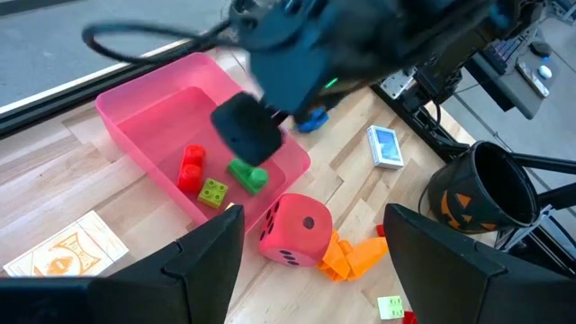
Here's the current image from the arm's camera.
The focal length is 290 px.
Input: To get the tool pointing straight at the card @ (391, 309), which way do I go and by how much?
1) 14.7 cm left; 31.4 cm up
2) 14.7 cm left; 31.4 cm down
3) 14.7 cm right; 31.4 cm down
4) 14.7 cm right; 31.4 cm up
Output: 3
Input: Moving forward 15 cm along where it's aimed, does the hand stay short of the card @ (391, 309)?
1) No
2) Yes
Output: 2
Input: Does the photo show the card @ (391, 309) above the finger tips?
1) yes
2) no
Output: 2
